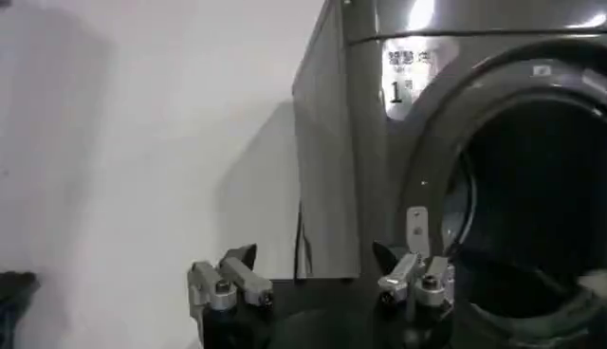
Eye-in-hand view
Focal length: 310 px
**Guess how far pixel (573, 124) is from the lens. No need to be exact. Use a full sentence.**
The distance from the camera to pixel (573, 124) is 0.57 m.

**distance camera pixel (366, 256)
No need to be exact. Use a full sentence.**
From the lens, pixel (366, 256) is about 0.48 m away.

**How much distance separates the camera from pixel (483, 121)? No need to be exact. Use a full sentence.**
The distance from the camera to pixel (483, 121) comes out to 0.50 m.

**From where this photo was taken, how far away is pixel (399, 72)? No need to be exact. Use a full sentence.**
The estimated depth of pixel (399, 72) from the camera is 0.46 m.

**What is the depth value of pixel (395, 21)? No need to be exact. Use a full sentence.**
Pixel (395, 21) is at a depth of 0.46 m.

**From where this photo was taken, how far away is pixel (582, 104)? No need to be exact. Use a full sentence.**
From where the picture was taken, pixel (582, 104) is about 0.53 m away.

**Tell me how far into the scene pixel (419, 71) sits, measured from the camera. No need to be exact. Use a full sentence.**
From the viewpoint of this photo, pixel (419, 71) is 0.47 m away.

